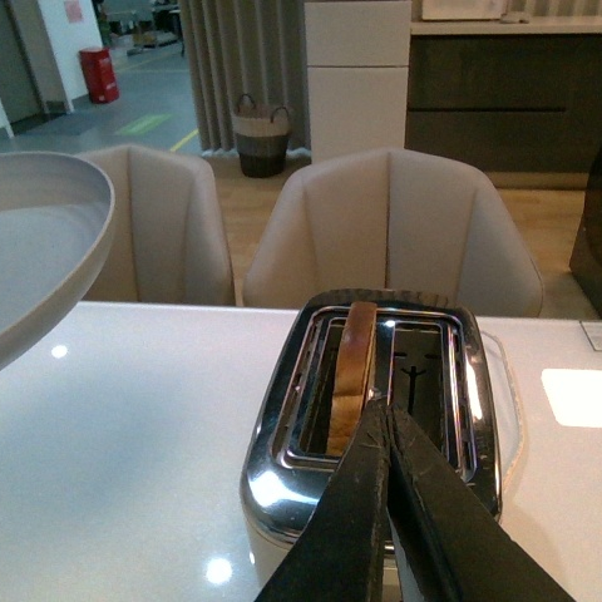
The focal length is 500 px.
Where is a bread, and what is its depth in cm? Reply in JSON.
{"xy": [351, 364], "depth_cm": 32.7}
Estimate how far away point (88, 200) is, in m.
0.289
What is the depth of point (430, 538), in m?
0.067
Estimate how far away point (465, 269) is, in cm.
88.4
